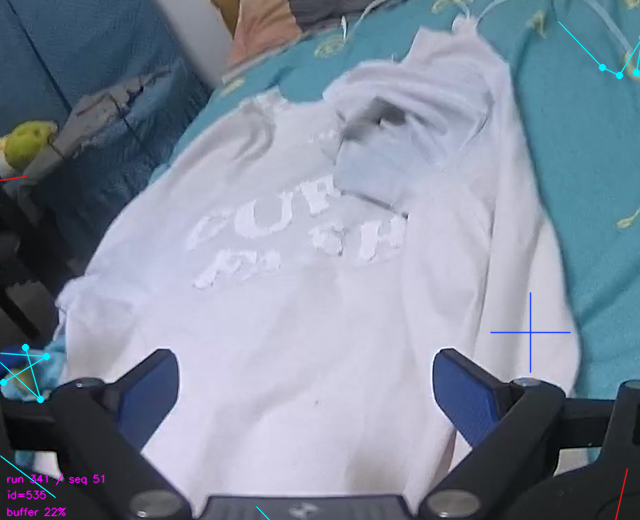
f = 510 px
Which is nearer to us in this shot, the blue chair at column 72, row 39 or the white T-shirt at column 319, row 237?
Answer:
That would be the white T-shirt.
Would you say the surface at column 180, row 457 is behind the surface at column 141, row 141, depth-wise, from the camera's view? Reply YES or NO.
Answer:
NO
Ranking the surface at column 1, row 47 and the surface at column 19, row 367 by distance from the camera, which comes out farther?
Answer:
The surface at column 1, row 47, it's more distant.
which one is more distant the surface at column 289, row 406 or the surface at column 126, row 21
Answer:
Probably the surface at column 126, row 21.
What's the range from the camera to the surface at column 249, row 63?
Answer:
85 cm from the camera.
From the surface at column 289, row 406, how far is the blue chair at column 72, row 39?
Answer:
Roughly 129 cm.
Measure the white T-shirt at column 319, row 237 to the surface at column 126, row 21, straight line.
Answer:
Straight line: 112 cm.
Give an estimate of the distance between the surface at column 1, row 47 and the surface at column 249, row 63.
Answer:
Just about 85 cm.
